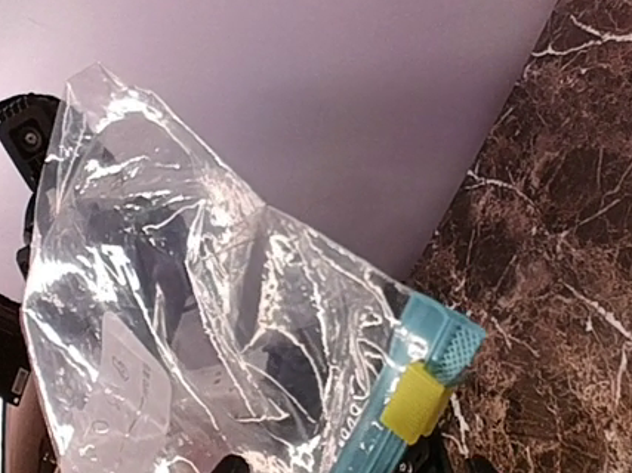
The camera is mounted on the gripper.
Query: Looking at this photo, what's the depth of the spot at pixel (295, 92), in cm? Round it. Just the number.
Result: 58
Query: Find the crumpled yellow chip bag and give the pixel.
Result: Not in frame
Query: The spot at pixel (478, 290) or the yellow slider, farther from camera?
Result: spot at pixel (478, 290)
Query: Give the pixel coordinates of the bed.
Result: Can't see any bed
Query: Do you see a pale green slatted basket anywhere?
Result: No
